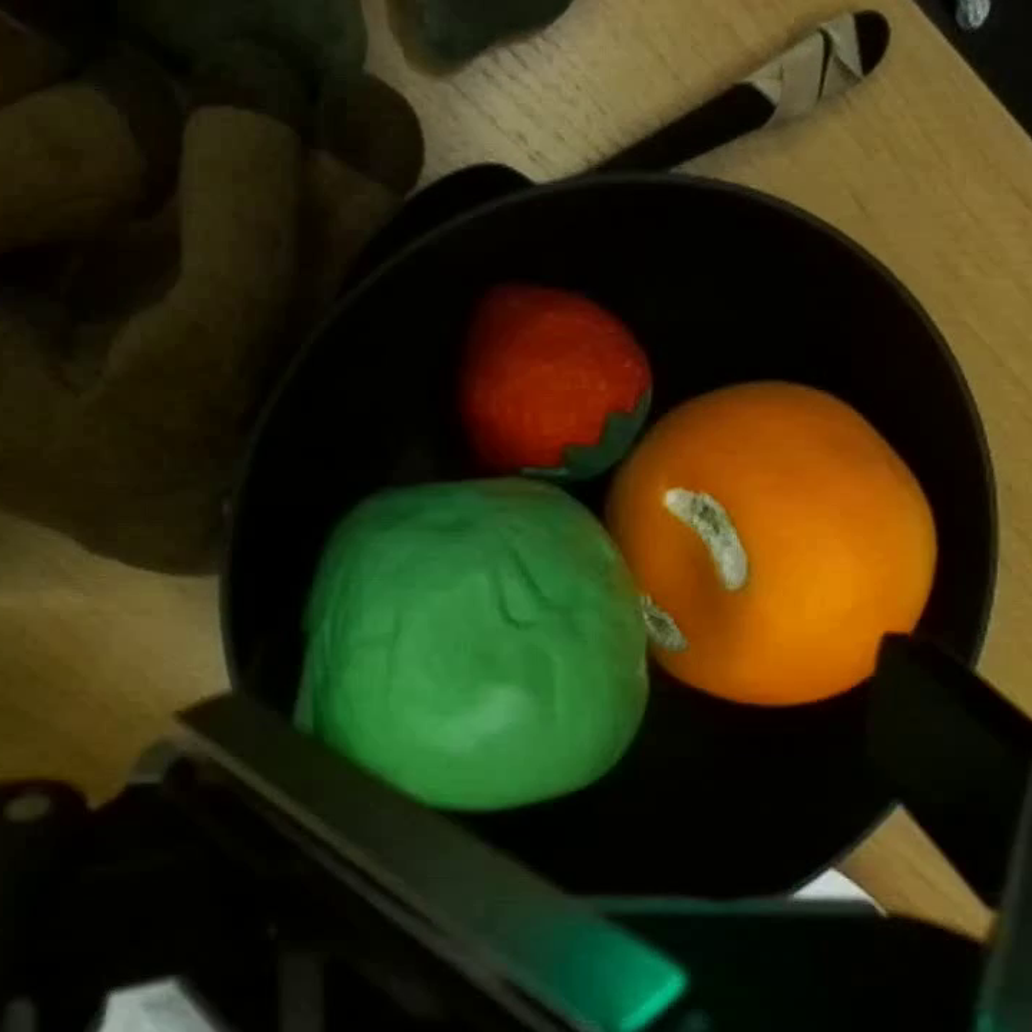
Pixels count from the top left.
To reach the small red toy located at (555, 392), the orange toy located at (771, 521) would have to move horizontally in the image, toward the left.
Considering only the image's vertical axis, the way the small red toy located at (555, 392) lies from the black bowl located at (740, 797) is up.
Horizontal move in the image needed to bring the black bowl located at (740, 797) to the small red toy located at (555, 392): left.
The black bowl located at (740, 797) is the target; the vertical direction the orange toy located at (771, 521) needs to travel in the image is down.
